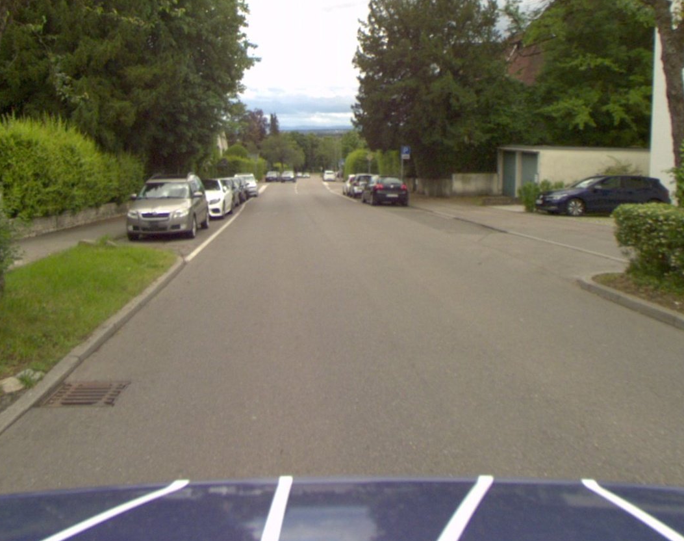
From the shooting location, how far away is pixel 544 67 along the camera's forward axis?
3889 cm

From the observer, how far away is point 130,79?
726 inches

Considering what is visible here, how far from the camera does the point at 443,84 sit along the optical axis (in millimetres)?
28645

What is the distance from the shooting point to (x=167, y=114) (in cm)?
2065

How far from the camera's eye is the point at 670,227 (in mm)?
7107

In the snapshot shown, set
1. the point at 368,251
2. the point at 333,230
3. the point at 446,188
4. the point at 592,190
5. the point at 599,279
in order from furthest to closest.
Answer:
the point at 446,188, the point at 592,190, the point at 333,230, the point at 368,251, the point at 599,279

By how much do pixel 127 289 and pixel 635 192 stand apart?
59.2ft

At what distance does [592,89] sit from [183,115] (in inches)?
786

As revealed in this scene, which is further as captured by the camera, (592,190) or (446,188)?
(446,188)

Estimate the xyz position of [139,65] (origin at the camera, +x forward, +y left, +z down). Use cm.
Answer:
(2200, 817, -807)

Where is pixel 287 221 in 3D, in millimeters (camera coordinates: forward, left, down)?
(19922, 1947, -1695)

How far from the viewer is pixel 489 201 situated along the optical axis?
26.9 meters

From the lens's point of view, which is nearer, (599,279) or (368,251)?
(599,279)

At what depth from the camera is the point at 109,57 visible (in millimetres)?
17401

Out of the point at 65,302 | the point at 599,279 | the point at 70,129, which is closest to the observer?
the point at 65,302

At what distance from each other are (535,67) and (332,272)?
38249 millimetres

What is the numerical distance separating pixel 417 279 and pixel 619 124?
1117 inches

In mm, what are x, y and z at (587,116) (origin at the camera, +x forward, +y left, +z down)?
(27693, -11143, -7173)

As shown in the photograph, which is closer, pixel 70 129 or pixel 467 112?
pixel 70 129

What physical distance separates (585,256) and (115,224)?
13.9m

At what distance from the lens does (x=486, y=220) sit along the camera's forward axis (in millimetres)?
19625

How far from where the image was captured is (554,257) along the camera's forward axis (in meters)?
11.8

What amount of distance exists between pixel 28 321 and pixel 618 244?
718 centimetres
